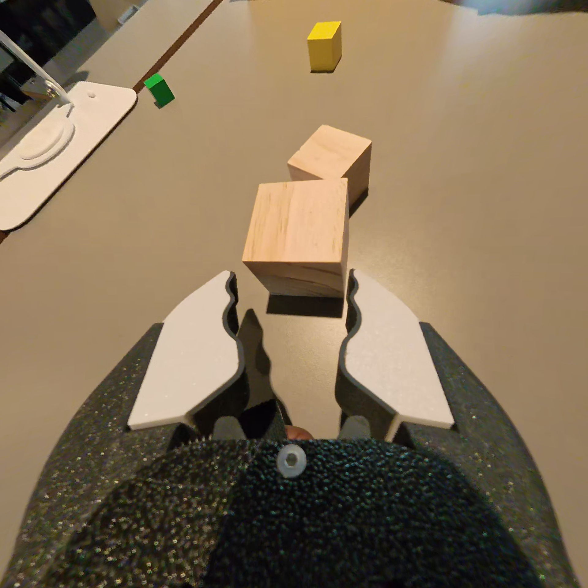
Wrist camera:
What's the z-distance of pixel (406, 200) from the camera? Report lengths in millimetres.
Maybe 176 millimetres.
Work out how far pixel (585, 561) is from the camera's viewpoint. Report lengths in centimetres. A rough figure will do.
I'd say 10 centimetres.
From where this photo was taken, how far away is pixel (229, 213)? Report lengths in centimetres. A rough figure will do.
About 21 centimetres from the camera.
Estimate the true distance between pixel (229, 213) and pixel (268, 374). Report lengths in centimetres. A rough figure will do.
Around 14 centimetres, point to point.
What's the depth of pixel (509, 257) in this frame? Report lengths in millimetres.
It's 147 millimetres away.
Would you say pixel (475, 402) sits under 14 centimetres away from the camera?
Yes
